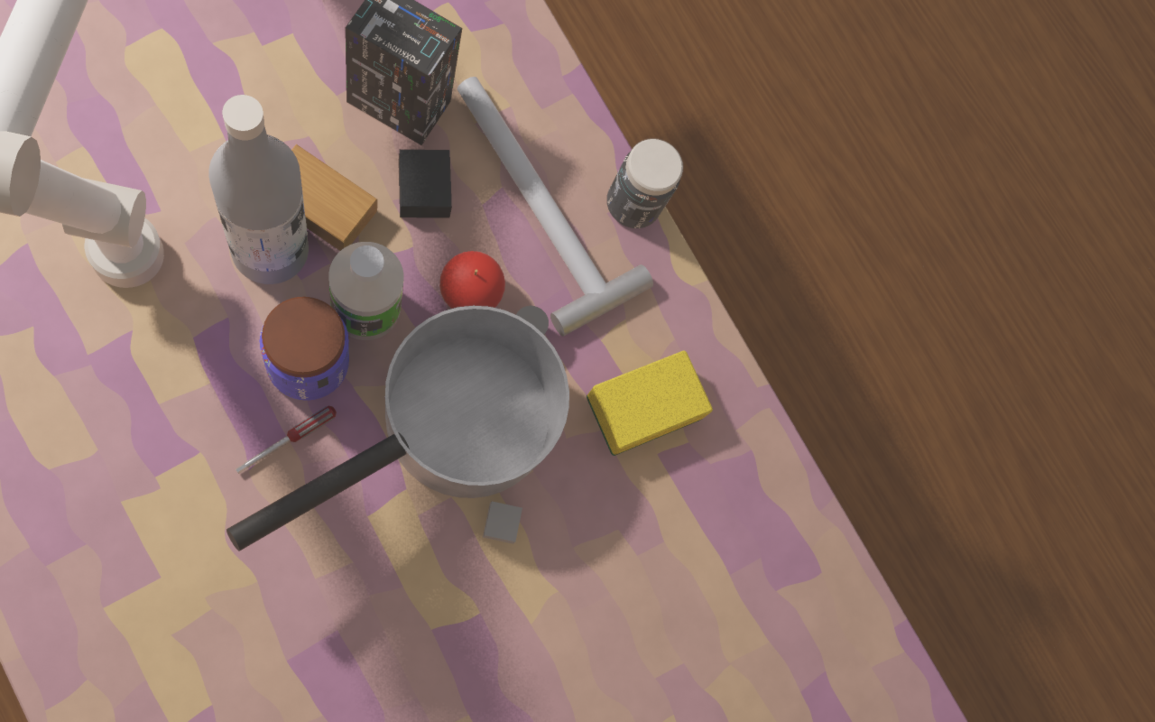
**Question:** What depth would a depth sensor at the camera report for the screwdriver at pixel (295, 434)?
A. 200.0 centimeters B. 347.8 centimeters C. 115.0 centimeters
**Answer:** C.

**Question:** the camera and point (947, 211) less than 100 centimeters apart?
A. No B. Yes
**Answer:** A.

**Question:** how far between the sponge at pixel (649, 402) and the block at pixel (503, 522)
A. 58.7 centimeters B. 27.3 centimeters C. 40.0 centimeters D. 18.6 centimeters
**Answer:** D.

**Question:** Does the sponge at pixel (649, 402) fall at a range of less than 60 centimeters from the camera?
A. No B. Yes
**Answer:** A.

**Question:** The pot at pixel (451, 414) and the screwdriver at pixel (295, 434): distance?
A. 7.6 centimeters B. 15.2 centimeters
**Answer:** B.

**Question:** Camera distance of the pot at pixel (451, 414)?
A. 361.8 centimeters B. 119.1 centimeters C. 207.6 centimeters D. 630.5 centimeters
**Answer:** B.

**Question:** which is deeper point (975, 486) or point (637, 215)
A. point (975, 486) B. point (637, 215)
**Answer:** A.

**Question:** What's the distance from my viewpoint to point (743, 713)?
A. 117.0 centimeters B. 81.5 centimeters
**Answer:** A.

